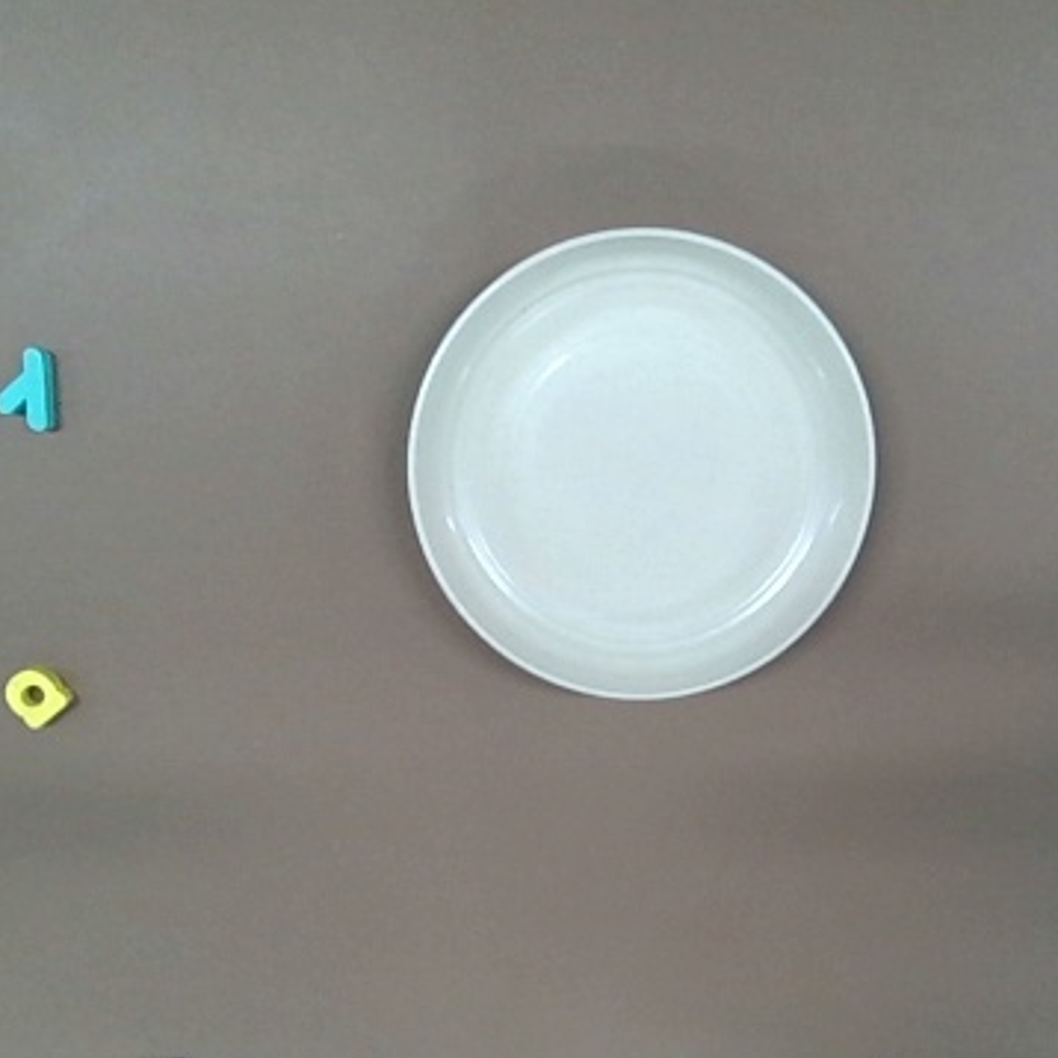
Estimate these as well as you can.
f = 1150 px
**Which side edge of the image, left or right, would the yellow rounded letter reach first if pushed sideways along the shortest route out?**
left

**Moving the yellow rounded letter the least distance sideways to touch a side border, which border, left or right, would it touch?**
left

